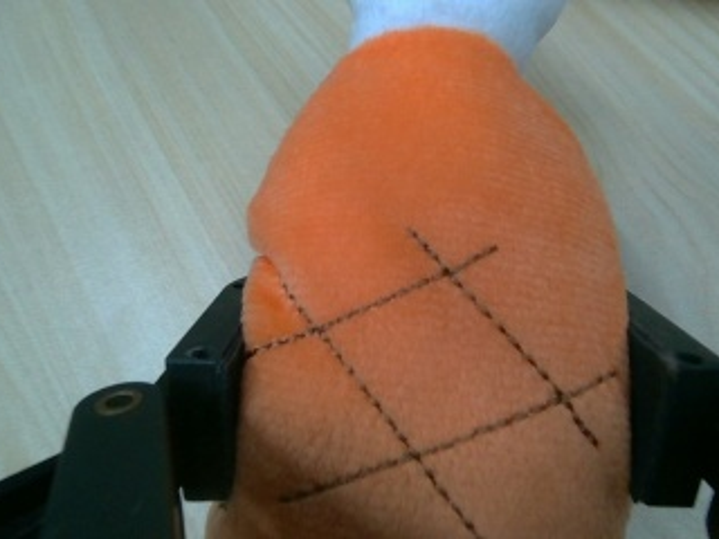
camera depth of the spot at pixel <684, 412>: 6.7 centimetres
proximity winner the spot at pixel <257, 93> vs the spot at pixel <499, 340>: The spot at pixel <499, 340>
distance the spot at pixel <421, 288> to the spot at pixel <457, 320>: 0.7 centimetres
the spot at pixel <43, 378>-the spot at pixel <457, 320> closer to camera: The spot at pixel <457, 320>
